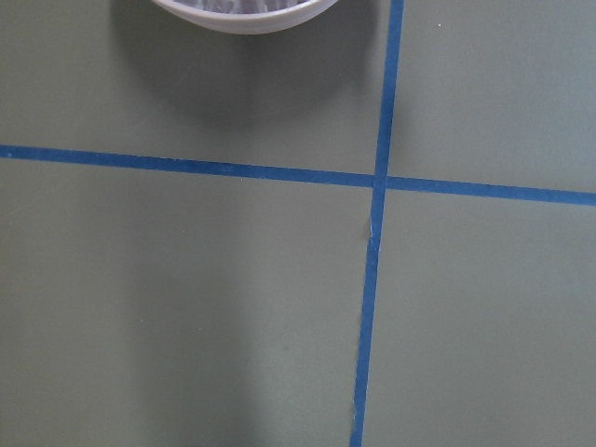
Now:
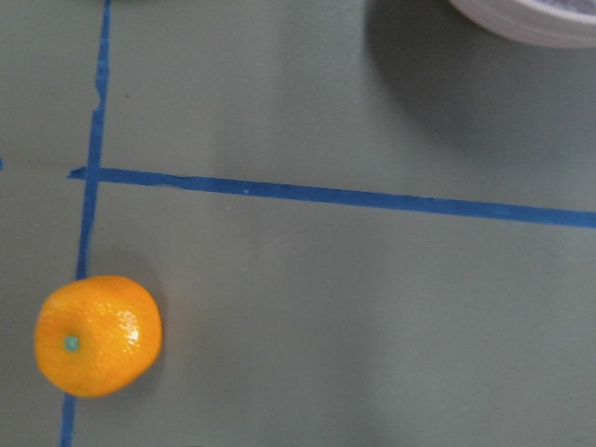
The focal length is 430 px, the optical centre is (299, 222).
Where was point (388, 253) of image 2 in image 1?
[135, 206]
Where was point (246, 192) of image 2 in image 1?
[9, 154]
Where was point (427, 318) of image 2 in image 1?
[169, 258]
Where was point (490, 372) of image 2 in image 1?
[221, 300]
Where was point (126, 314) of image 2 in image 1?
out of view
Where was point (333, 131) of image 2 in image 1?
[84, 100]
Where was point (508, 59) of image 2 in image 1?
[230, 40]
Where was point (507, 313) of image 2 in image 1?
[233, 252]
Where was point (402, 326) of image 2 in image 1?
[149, 266]
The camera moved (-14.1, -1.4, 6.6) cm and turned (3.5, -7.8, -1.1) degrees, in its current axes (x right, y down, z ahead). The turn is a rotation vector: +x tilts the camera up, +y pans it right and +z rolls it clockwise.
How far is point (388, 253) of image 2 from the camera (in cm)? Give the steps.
Match in image 1: (135, 206)
Lens distortion: small
With the camera's turn undone = (135, 206) rotated by (-3.5, 7.8, 1.1) degrees = (199, 230)
Parallax in x = 199 - 388 = -189 px
Pixels from centre = 199 - 299 = -100 px
Depth = (focal length · move right - pixels from centre · move ahead) / parallax = (430 · (-14.1) - (-100) · 6.6) / (-189) = (-6063 - (-660)) / (-189) = -5403 / (-189) = 28.6 cm
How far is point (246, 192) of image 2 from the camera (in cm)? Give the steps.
Match in image 1: (9, 154)
Lens distortion: small
With the camera's turn undone = (9, 154) rotated by (-3.5, 7.8, 1.1) degrees = (90, 180)
Parallax in x = 90 - 246 = -156 px
Pixels from centre = 90 - 299 = -209 px
Depth = (focal length · move right - pixels from centre · move ahead) / parallax = (430 · (-14.1) - (-209) · 6.6) / (-156) = (-6063 - (-1379.4)) / (-156) = -4683.6 / (-156) = 30.0 cm
